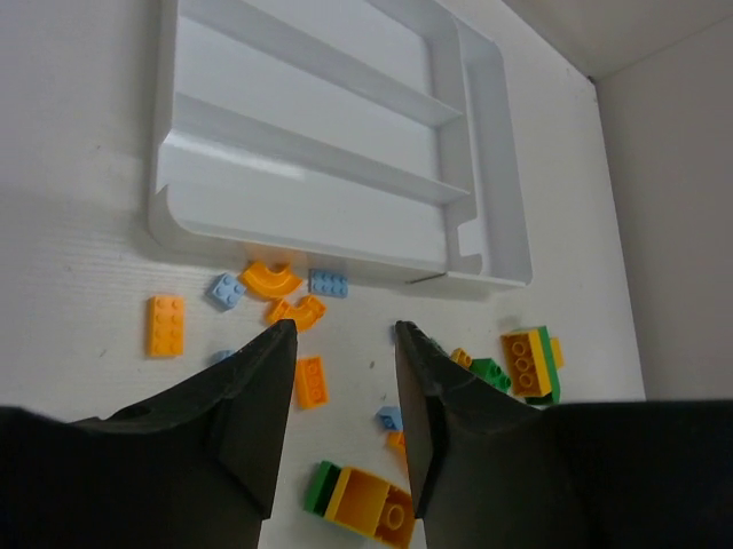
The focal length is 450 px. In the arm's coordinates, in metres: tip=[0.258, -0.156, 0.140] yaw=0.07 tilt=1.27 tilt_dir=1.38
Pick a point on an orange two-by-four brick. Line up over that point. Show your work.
Orange two-by-four brick: pixel (166, 309)
Going straight down, the gripper lands at: (201, 363)
Gap right in the image ≈ -0.025 m
Gap up in the image ≈ 0.027 m
Image right, in the arm's axes = (cos(yaw), sin(yaw)) = (cos(0.07), sin(0.07)) = (0.998, 0.070)
Image up, in the arm's axes = (-sin(yaw), cos(yaw)) = (-0.070, 0.998)
Move = gap right × image right + gap up × image up = -0.025 × (0.998, 0.070) + 0.027 × (-0.070, 0.998) = (-0.027, 0.025) m
Target = tip + move = (0.258, -0.156) + (-0.027, 0.025) = (0.231, -0.131) m
Distance to move = √((-0.027)² + 0.025²) = 0.037 m
Lined up already (within 0.02 m)? 0.037 ≥ 0.02, so no
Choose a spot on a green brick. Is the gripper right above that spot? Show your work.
Green brick: pixel (322, 486)
Going straight down, the gripper lands at: (201, 363)
Gap right in the image ≈ 0.078 m
Gap up in the image ≈ -0.071 m
Image right, in the arm's axes = (cos(yaw), sin(yaw)) = (cos(0.07), sin(0.07)) = (0.998, 0.070)
Image up, in the arm's axes = (-sin(yaw), cos(yaw)) = (-0.070, 0.998)
Move = gap right × image right + gap up × image up = 0.078 × (0.998, 0.070) + (-0.071) × (-0.070, 0.998) = (0.083, -0.065) m
Target = tip + move = (0.258, -0.156) + (0.083, -0.065) = (0.341, -0.221) m
Distance to move = √(0.083² + (-0.065)²) = 0.105 m
Lined up (within 0.02 m)? 0.105 ≥ 0.02, so no
